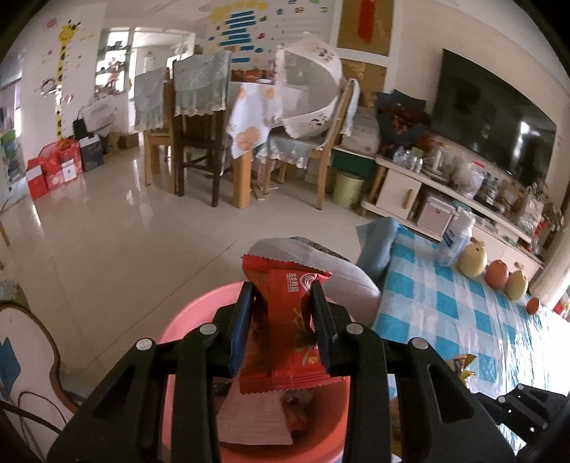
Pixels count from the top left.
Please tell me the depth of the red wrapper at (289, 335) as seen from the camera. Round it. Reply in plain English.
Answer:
Roughly 4 in from the viewpoint.
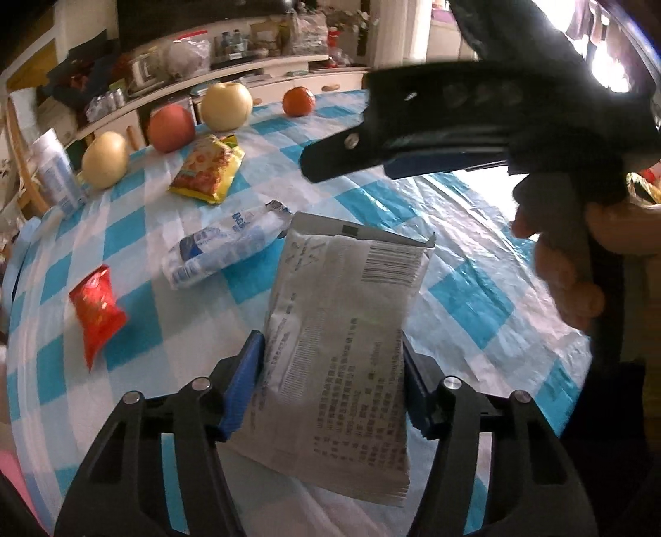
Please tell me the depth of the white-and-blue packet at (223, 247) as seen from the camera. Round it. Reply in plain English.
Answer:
Roughly 6 in from the viewpoint.
